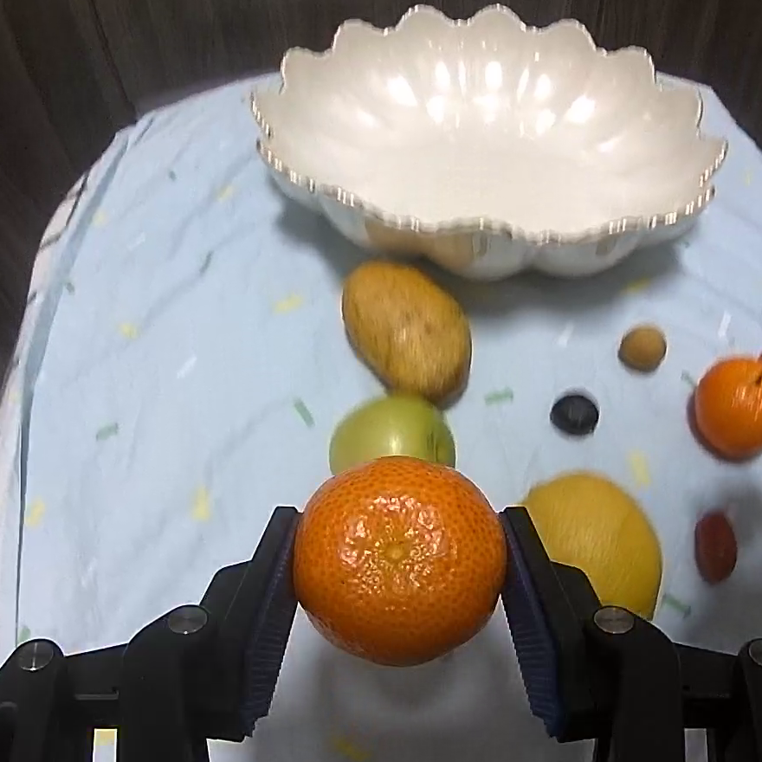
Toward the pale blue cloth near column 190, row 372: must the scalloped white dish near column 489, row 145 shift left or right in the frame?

left

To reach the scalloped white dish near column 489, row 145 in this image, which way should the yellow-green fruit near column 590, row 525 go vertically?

up

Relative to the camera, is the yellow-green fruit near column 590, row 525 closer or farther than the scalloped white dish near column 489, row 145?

closer

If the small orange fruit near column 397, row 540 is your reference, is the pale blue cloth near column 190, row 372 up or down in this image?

up

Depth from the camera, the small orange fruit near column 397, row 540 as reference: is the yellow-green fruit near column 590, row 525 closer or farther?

farther

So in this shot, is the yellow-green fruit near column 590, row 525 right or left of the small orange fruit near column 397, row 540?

right

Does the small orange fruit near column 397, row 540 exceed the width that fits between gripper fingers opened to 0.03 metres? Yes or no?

yes

